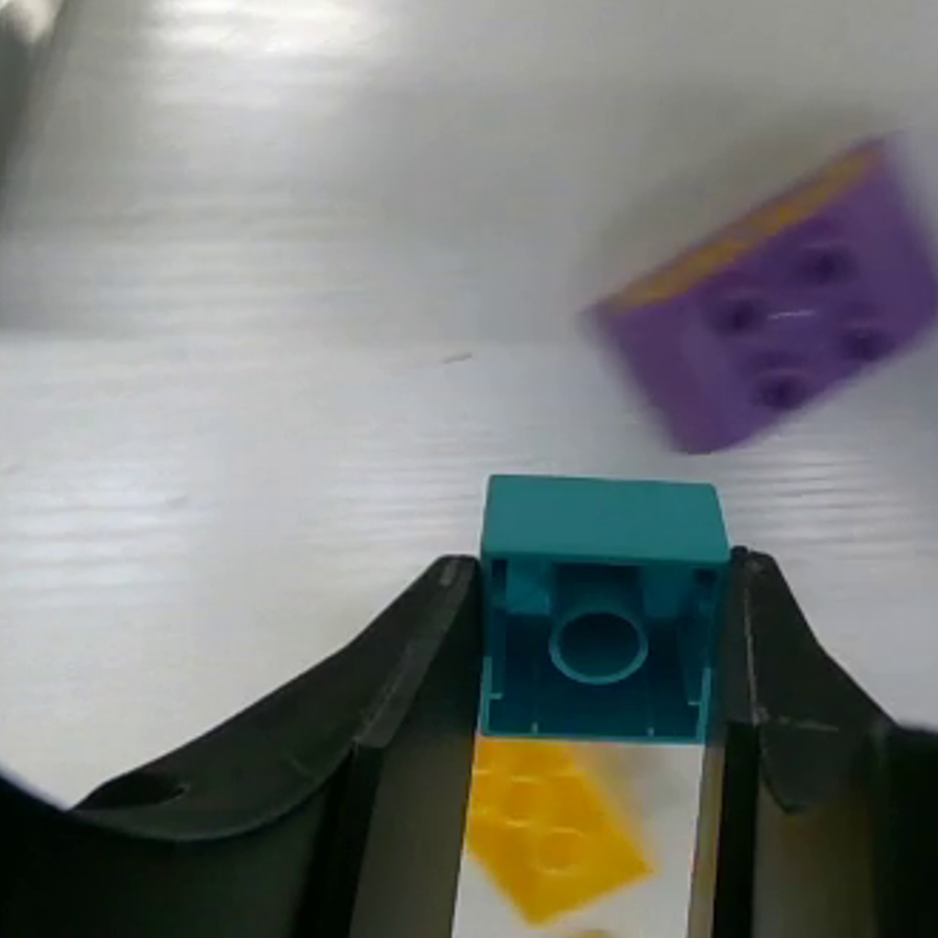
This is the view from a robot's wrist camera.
- If someone pokes the left side of the yellow bricks at <572, 831> from the camera's perspective, does it slide farther or closer with respect to the purple bricks at <780, 299>?
A) closer
B) farther
- A
- Starting above the yellow bricks at <572, 831>, does the gripper need to move left in the image to reach the purple bricks at <780, 299>?
A) yes
B) no
- B
- Would a line sliding down from the top of the photo reach the purple bricks at <780, 299> before the yellow bricks at <572, 831>?
A) no
B) yes
- B
- If a banner gradually covered the image from the bottom up, which of the yellow bricks at <572, 831> or the purple bricks at <780, 299> would be hidden first?
A) the purple bricks
B) the yellow bricks
- B
